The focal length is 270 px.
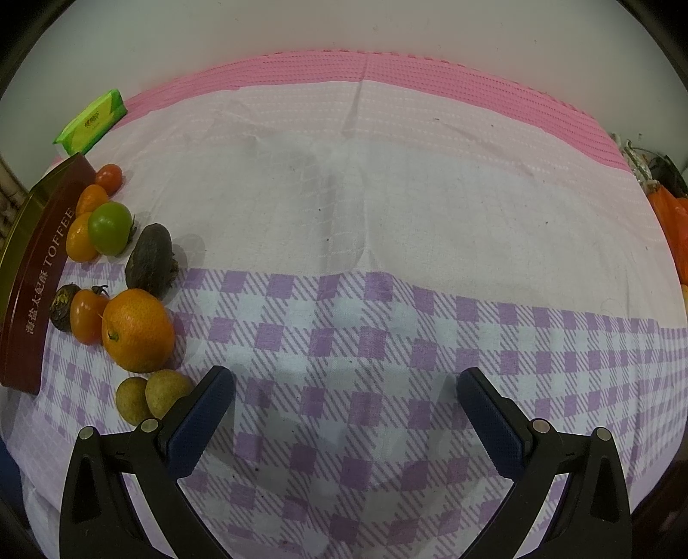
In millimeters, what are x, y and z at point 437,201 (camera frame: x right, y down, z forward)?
(57, -56, 150)

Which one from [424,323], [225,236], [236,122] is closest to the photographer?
[424,323]

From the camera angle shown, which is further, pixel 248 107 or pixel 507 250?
pixel 248 107

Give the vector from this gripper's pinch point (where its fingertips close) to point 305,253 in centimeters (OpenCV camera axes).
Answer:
(-2.2, -5.6, 0.5)

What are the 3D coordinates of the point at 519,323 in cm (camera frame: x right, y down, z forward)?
(9.4, 1.7, 12.0)

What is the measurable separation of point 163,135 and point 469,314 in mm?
322

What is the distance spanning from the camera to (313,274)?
0.426 ft

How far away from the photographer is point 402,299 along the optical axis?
0.380 ft

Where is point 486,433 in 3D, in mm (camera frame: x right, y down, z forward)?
(51, 51, 76)

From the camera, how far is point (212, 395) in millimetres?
86

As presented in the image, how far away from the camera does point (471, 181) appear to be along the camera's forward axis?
15.9cm

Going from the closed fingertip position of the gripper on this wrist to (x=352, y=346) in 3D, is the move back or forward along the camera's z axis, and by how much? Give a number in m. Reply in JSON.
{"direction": "back", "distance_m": 0.023}

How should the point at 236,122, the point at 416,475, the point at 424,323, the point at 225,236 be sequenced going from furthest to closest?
1. the point at 236,122
2. the point at 225,236
3. the point at 424,323
4. the point at 416,475

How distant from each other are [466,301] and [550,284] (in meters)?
0.068

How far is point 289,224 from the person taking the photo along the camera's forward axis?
14.2 cm

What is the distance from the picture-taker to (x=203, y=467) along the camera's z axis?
0.091 m

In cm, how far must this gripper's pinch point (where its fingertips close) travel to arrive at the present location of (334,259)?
5.3

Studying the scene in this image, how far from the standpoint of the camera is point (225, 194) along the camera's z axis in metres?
0.153

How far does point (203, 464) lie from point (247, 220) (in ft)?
0.437

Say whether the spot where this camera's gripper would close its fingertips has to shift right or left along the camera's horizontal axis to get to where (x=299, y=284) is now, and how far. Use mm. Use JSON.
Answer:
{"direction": "left", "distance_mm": 23}

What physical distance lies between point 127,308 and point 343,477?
0.387ft

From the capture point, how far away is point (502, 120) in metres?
0.207

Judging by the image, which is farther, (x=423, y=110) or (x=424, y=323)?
(x=423, y=110)

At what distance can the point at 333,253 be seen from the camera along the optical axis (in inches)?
5.16

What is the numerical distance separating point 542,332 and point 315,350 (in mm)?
124

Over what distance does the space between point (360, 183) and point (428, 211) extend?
0.044 meters

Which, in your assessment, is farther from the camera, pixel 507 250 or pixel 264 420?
pixel 507 250
